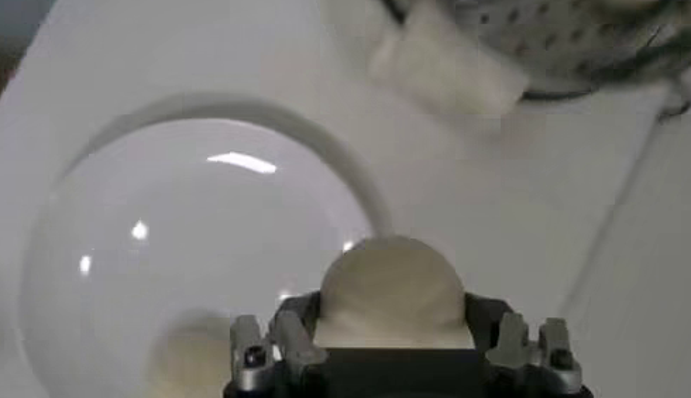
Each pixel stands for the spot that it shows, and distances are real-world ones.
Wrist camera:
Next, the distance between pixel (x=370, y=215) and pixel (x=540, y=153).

~8 inches

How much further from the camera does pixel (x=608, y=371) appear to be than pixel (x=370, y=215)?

~3 inches

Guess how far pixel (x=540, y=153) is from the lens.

~20 inches

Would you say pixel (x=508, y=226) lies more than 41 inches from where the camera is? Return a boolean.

false

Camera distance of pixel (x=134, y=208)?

~17 inches

